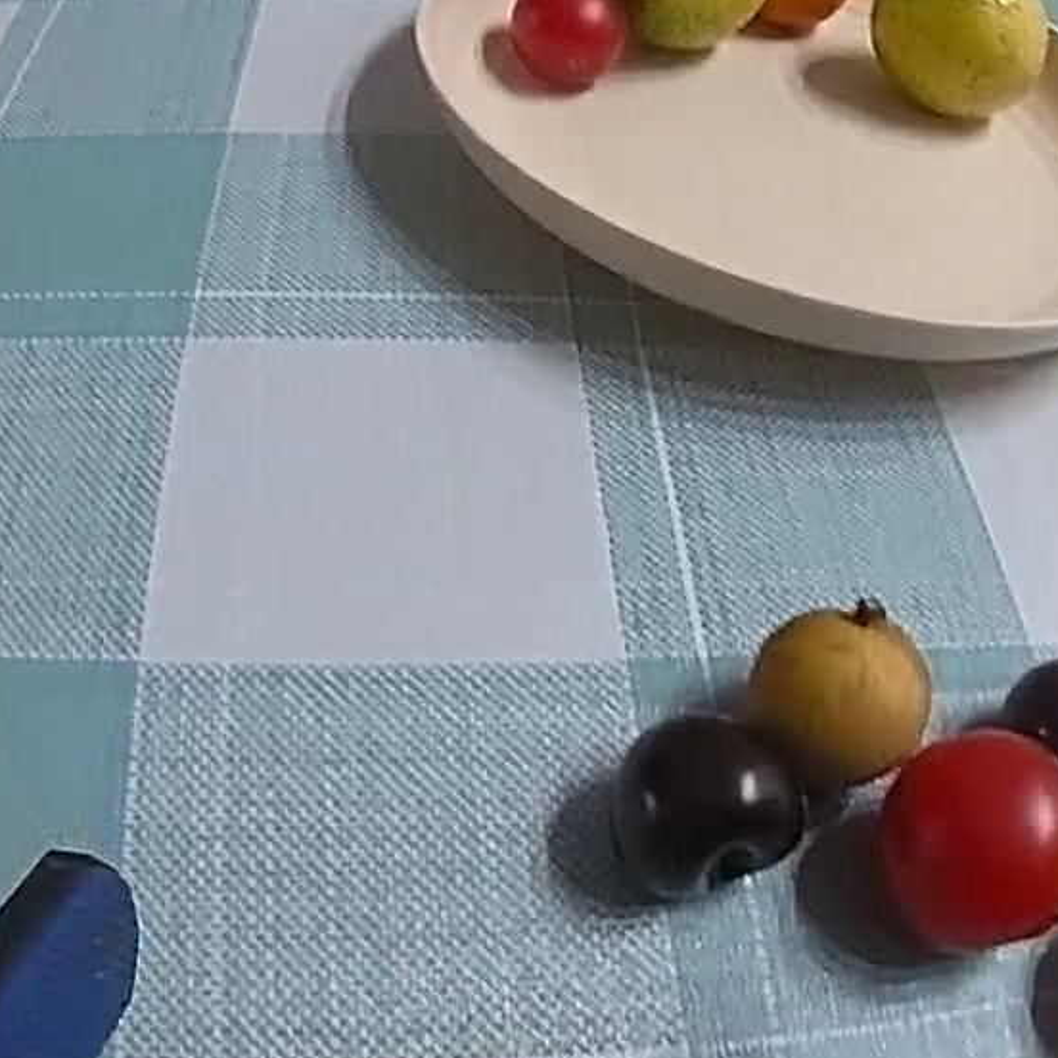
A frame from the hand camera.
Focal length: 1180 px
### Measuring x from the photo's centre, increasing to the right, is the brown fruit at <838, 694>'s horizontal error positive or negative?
Positive.

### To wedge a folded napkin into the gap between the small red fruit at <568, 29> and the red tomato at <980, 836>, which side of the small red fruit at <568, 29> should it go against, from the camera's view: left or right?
Right.

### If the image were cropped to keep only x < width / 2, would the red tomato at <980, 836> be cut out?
Yes.

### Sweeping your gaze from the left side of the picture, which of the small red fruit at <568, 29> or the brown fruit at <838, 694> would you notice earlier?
The small red fruit.

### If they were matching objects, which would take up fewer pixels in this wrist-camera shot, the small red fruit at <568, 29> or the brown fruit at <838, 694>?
The small red fruit.

